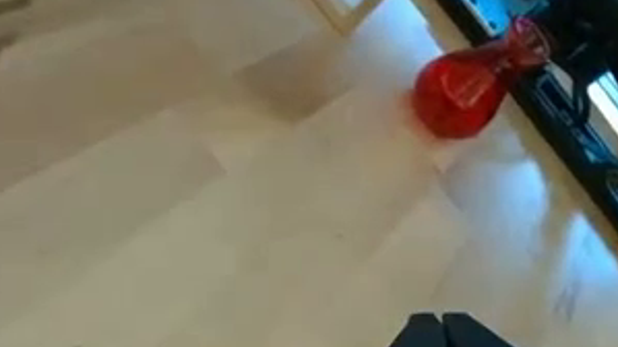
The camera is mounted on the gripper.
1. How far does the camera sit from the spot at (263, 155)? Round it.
Close to 0.41 m.
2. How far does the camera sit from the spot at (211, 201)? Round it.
Close to 0.36 m.
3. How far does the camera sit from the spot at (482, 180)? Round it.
Close to 0.54 m.
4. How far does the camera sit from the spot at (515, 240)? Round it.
Close to 0.53 m.
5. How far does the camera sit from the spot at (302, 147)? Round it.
Close to 0.43 m.
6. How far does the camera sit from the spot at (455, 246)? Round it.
Close to 0.48 m.
